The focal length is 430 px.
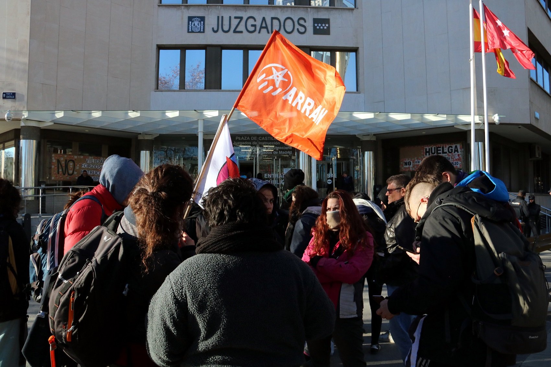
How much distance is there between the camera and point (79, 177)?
57.8 ft

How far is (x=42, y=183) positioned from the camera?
17281 millimetres

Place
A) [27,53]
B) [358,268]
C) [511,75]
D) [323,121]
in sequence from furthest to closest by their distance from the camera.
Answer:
1. [27,53]
2. [511,75]
3. [323,121]
4. [358,268]

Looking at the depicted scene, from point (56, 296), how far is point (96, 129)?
17033 mm

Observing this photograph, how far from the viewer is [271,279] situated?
6.10 ft

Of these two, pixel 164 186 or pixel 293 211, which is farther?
pixel 293 211

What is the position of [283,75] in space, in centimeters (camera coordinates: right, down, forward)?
(9, -125, 498)

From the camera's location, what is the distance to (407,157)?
63.6ft

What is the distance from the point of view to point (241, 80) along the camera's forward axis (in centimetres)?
1847

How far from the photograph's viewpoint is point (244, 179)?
2.20 meters

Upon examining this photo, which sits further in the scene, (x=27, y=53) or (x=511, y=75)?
(x=27, y=53)

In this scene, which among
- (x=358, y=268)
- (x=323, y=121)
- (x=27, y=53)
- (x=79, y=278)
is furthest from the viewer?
(x=27, y=53)

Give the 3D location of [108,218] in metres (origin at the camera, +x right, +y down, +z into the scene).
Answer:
(-0.97, 0.20, 2.51)

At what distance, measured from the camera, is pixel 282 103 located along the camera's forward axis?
16.2 ft

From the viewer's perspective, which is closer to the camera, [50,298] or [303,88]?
[50,298]

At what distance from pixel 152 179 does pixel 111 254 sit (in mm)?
433

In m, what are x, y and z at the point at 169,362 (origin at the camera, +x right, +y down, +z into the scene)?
(-0.45, 0.76, 1.82)

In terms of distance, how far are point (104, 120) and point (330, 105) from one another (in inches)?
513

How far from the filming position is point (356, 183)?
62.6 feet

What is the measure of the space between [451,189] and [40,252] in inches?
114

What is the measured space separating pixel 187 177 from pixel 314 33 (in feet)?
57.0

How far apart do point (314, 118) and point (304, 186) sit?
82 cm

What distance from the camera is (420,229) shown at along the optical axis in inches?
101
